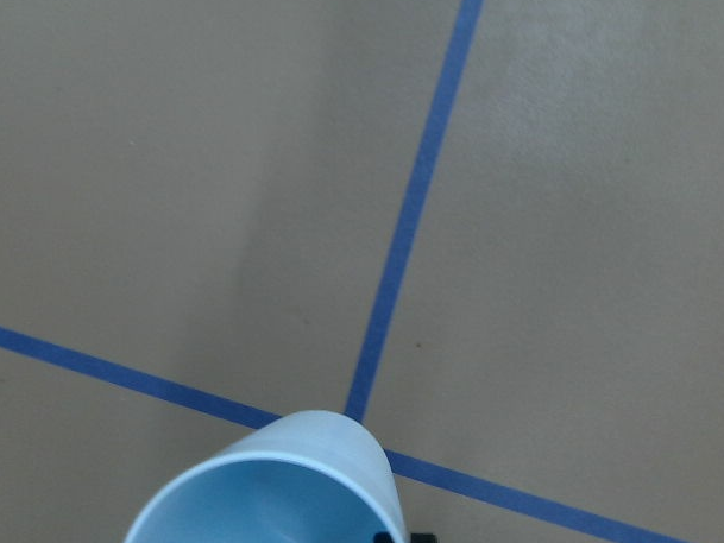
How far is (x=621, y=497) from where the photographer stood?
0.821 feet

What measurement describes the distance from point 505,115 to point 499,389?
0.126 meters

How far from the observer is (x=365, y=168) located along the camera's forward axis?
0.844 ft

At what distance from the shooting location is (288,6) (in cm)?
26.0

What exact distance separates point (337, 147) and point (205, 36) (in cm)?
8.5

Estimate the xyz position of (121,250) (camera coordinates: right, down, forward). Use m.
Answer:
(-0.117, -0.010, 0.265)

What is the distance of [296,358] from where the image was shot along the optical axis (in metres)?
0.260

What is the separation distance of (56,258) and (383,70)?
0.601ft

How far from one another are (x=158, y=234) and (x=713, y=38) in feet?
0.894

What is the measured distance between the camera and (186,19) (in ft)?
0.863

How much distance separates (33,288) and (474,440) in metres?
0.225

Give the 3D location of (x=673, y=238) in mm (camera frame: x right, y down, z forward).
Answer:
(141, -15, 249)

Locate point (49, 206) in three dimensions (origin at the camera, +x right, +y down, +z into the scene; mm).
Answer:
(-154, -32, 268)

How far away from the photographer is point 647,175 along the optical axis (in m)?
0.249

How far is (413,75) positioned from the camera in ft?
0.839

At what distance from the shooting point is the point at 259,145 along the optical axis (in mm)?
261

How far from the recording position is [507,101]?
0.253 meters

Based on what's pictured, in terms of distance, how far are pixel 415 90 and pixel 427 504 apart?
0.632 feet
